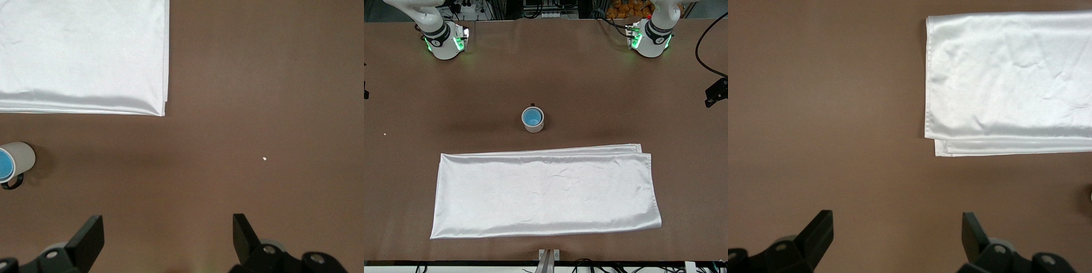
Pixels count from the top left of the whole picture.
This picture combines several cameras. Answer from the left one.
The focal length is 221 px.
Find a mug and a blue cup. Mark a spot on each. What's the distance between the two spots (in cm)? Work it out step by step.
Mug: at (21, 155), depth ≈ 56.4 cm
Blue cup: at (3, 165), depth ≈ 54.2 cm
Offset across the image ≈ 3.4 cm
Depth offset = 56.4 − 54.2 = 2.2 cm
Straight-line distance = √(offset across the image² + depth offset²) = √(3.4² + 2.2²) = 4.0 cm
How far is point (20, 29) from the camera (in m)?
0.563
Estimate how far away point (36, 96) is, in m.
0.586
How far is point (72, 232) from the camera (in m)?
0.656
